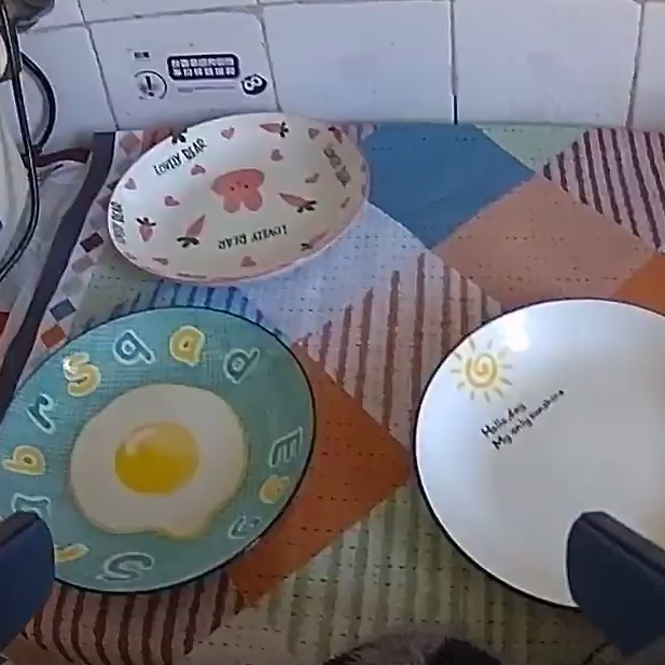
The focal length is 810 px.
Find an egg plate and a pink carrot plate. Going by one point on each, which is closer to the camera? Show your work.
Egg plate: pixel (163, 438), depth ≈ 49.1 cm
Pink carrot plate: pixel (252, 194), depth ≈ 63.9 cm
Compare the depths: 49.1 < 63.9
Answer: egg plate
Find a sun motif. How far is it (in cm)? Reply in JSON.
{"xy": [481, 370], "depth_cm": 47.4}
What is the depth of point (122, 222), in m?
0.61
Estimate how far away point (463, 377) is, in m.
0.47
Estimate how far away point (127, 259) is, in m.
0.57
